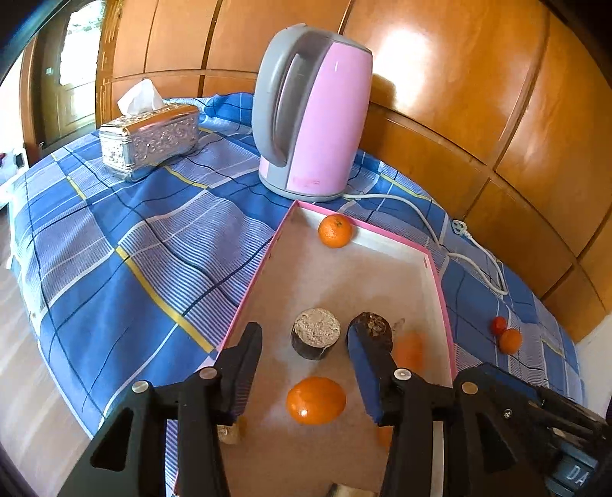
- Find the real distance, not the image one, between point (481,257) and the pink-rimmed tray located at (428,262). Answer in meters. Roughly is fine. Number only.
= 0.23
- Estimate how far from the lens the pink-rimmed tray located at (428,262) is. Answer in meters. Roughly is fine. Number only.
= 0.26
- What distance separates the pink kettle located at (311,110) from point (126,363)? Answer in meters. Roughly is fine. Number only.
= 0.31
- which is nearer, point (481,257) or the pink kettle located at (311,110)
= pink kettle located at (311,110)
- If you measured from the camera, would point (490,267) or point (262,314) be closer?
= point (262,314)
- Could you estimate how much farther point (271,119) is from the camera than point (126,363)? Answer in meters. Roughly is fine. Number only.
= 0.08
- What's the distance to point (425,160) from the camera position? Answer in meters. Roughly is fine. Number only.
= 0.40
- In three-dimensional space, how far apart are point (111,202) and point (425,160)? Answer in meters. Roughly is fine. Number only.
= 0.55
